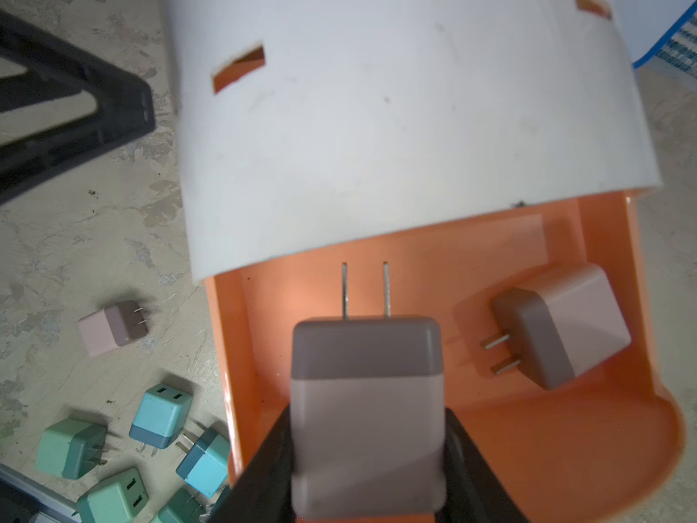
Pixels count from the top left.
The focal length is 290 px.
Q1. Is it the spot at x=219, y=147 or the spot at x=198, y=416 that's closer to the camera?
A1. the spot at x=219, y=147

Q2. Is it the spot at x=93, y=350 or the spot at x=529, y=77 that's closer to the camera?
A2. the spot at x=529, y=77

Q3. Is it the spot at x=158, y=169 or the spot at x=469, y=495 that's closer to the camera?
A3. the spot at x=469, y=495

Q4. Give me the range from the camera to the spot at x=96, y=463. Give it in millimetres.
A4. 334 mm

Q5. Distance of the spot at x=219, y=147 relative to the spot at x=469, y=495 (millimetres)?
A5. 115 mm

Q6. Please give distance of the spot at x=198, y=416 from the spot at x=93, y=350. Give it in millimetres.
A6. 123 mm

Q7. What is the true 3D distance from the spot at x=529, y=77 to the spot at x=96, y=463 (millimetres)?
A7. 479 mm

